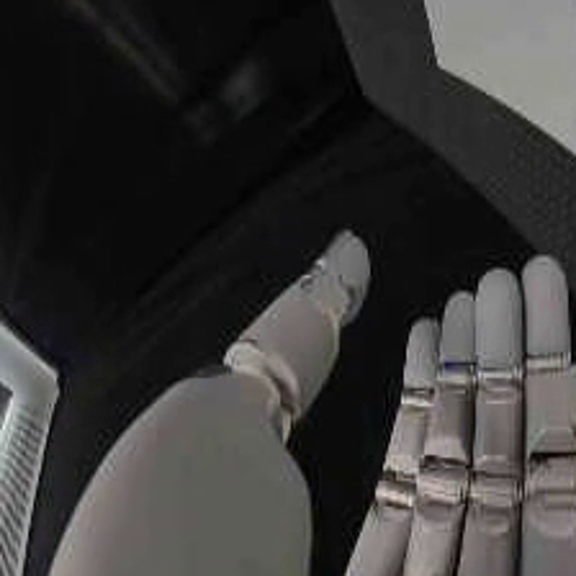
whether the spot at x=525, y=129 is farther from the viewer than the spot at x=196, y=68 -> no
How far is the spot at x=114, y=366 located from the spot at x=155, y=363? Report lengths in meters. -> 0.33
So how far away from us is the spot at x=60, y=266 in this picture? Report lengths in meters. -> 1.44
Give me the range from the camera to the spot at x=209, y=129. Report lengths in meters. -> 1.29
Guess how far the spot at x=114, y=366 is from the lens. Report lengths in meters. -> 1.49
